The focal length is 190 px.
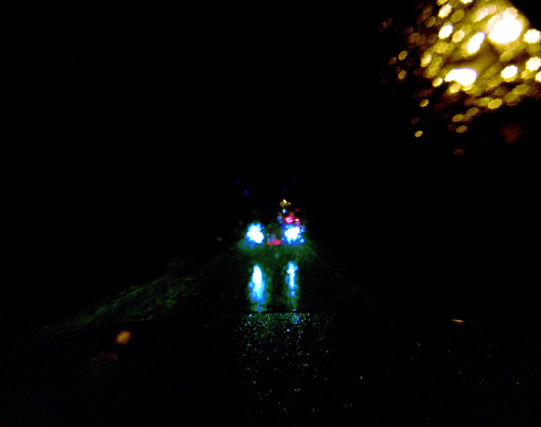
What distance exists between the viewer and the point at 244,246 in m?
10.7

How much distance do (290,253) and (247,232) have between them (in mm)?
9843

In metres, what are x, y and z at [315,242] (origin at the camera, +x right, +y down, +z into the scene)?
(2.66, 1.61, 11.54)

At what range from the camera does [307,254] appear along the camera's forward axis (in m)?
7.92

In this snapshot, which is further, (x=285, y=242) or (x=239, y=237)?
(x=239, y=237)

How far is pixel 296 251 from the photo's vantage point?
853 cm

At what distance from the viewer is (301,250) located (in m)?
8.71

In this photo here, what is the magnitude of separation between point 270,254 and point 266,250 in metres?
0.50

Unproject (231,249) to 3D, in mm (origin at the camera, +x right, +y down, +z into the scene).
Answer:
(-1992, 1691, 9366)

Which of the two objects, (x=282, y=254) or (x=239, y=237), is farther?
(x=239, y=237)

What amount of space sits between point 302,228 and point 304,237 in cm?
937

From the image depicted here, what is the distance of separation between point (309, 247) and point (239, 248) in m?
3.64

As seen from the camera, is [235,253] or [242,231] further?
[242,231]

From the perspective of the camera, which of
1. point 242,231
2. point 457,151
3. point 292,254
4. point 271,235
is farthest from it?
point 242,231

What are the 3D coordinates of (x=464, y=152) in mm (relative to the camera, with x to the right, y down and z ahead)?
(10358, -3392, 10177)

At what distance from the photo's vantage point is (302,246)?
986 cm

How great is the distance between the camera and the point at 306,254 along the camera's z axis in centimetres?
797

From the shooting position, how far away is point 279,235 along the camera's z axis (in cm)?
761

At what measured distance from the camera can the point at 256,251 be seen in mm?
7659

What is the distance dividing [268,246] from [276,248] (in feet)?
1.39

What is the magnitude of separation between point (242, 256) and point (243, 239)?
494cm

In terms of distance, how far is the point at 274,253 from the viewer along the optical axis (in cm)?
782

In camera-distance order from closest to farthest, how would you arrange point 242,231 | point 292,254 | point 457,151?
point 292,254 < point 457,151 < point 242,231
